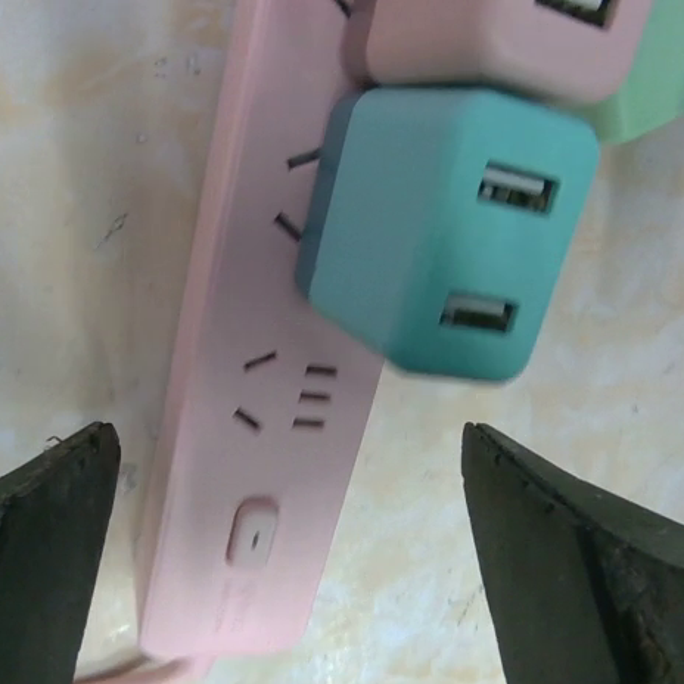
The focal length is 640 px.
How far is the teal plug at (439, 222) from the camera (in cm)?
8.6
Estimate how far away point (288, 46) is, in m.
0.115
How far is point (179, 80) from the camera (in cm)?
13.8
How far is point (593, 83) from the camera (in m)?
0.085
